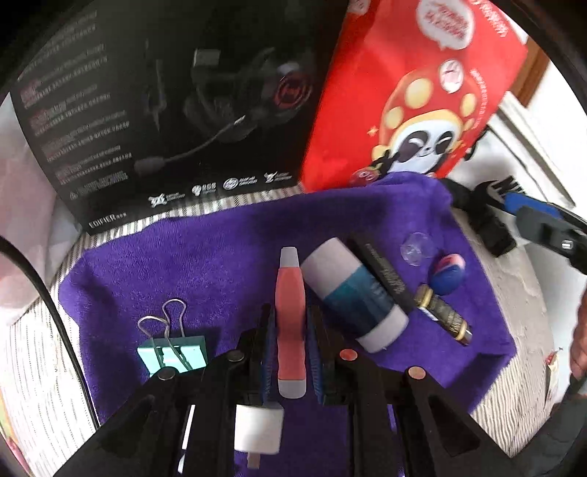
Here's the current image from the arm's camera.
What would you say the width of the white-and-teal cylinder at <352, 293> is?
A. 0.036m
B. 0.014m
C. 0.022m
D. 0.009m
A
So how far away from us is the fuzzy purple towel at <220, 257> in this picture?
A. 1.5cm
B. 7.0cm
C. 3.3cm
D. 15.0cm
D
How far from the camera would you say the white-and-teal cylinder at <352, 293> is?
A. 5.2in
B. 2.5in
A
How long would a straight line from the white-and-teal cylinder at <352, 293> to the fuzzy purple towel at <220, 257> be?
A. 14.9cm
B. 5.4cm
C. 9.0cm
C
